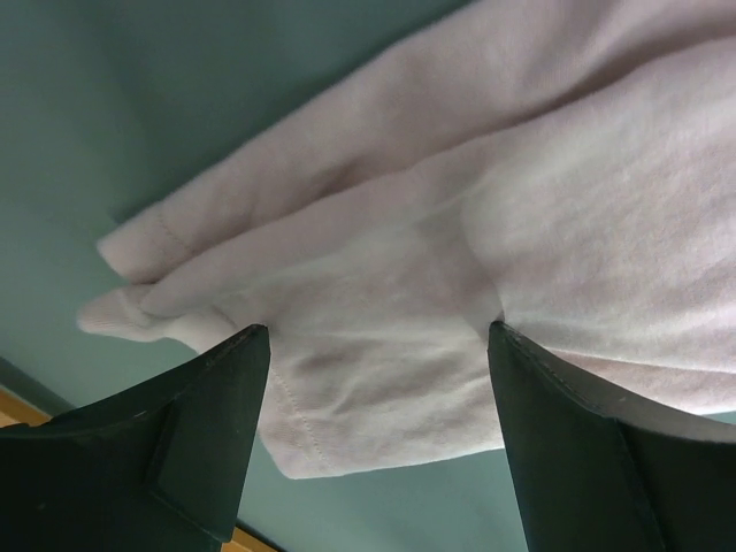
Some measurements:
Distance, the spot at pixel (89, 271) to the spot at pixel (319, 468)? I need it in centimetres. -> About 11.5 cm
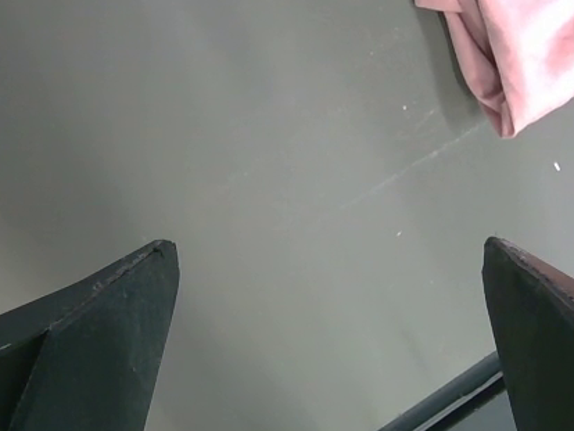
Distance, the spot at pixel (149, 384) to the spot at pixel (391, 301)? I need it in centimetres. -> About 30.9 cm
